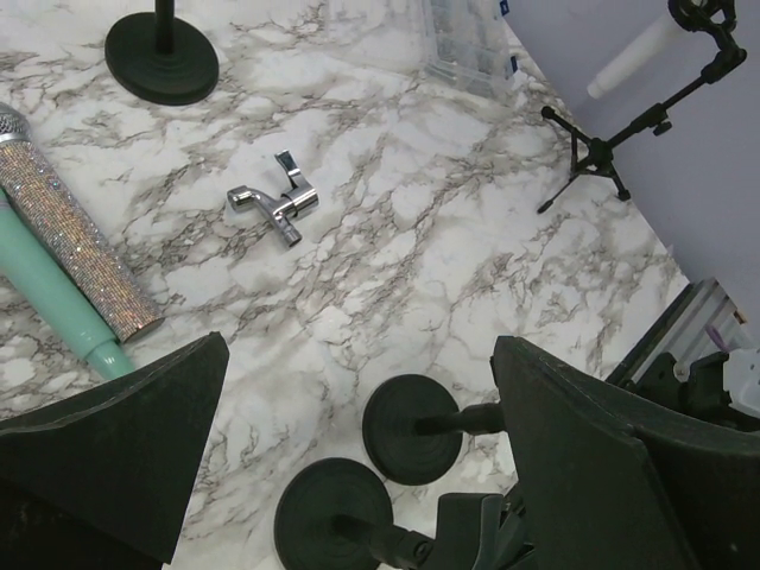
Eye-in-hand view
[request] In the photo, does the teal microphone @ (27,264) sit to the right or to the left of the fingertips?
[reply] left
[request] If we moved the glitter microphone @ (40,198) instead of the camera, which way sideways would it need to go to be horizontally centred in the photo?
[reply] right
